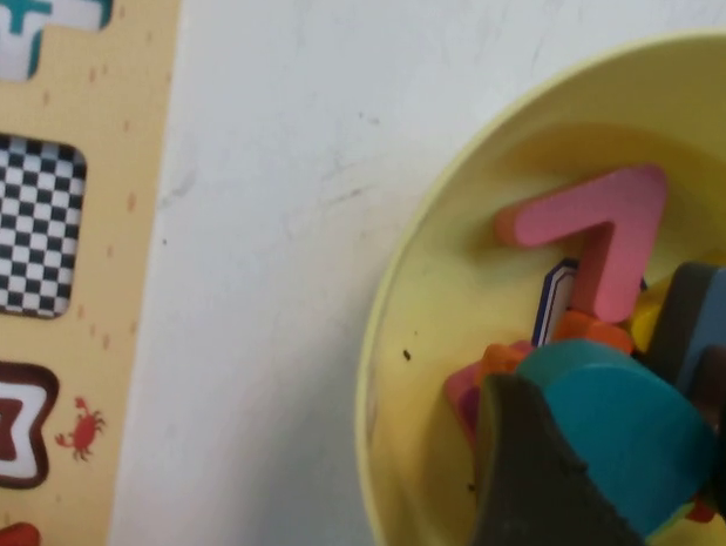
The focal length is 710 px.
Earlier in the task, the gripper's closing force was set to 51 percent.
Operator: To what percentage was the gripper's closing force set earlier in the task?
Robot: The gripper's closing force was set to 51 percent.
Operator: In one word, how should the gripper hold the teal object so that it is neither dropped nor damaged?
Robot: Gently
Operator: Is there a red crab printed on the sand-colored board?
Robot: Yes, a red crab is printed there.
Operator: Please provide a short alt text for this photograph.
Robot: A dark gripper is positioned at a teal object above a yellow bowl of colorful pieces, beside a patterned board on a white surface.
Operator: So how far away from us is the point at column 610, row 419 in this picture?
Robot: The distance between the lens and the point at column 610, row 419 is 11.1 cm.
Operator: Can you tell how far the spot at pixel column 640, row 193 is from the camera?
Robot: From where the picture was taken, the spot at pixel column 640, row 193 is about 15.0 cm away.
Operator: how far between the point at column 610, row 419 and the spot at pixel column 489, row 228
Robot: Between the point at column 610, row 419 and the spot at pixel column 489, row 228, the distance is 5.7 cm.
